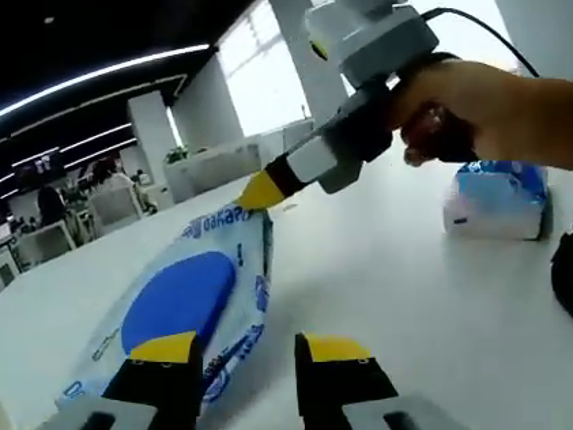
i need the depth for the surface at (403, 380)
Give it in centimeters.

12.3 centimeters

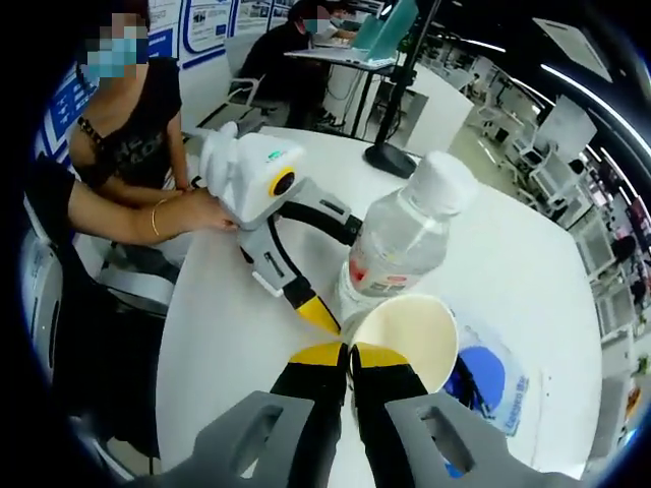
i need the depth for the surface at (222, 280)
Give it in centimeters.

21.1 centimeters

